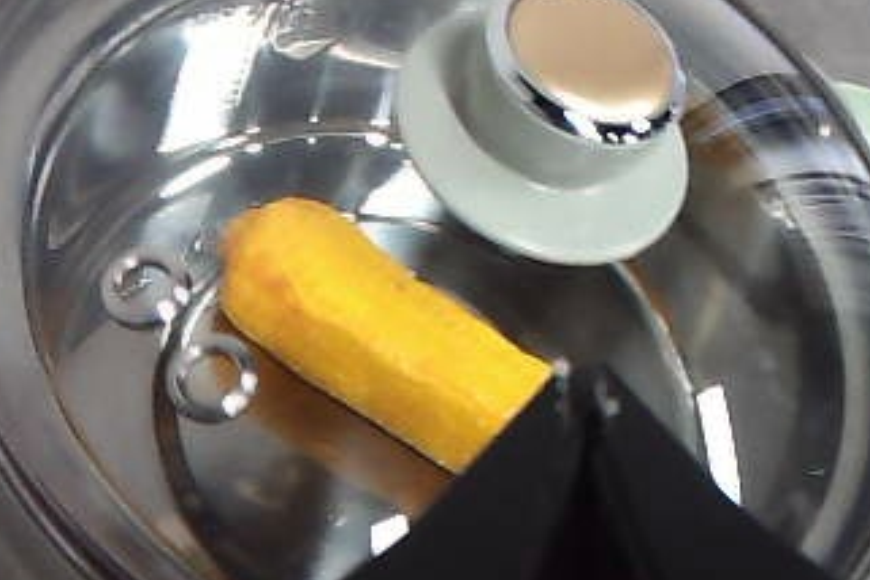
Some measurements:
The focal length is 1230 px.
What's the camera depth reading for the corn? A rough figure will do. 13 inches.
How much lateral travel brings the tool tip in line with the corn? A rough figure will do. 2 inches to the left.
